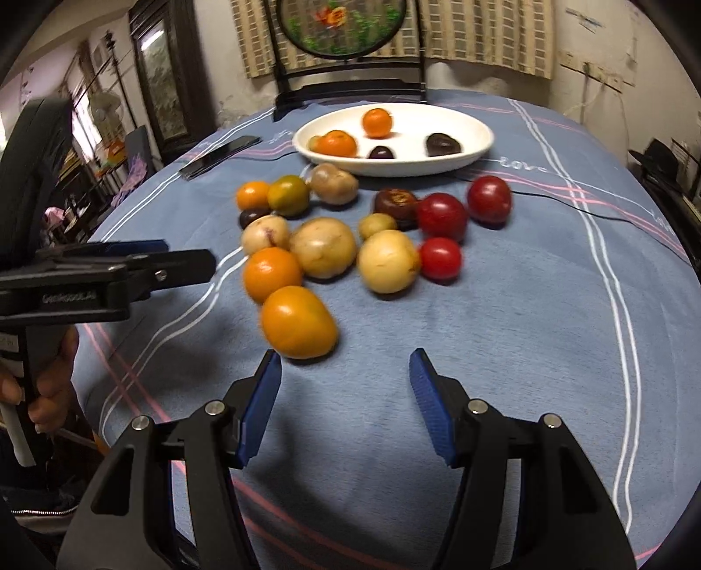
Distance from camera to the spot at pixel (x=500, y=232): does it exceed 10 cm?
Yes.
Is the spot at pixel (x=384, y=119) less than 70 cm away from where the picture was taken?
Yes.
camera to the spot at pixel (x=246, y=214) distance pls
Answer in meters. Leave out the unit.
0.218
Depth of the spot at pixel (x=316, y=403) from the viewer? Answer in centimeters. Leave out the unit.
12.6
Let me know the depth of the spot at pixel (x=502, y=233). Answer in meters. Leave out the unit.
0.187
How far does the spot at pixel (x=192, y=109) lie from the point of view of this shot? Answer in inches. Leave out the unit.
44.4
